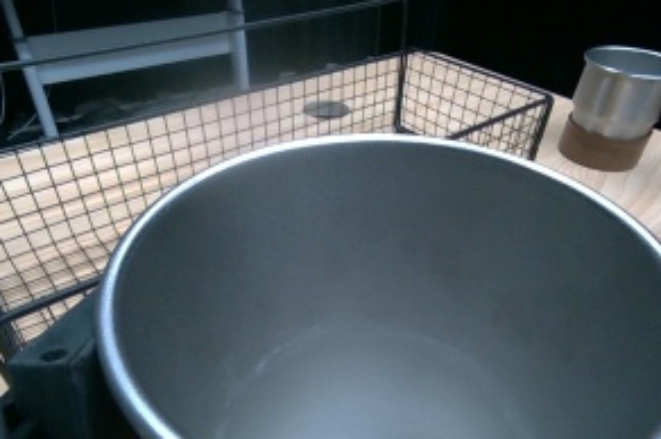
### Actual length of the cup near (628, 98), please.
106 millimetres

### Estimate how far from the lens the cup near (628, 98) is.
387 millimetres

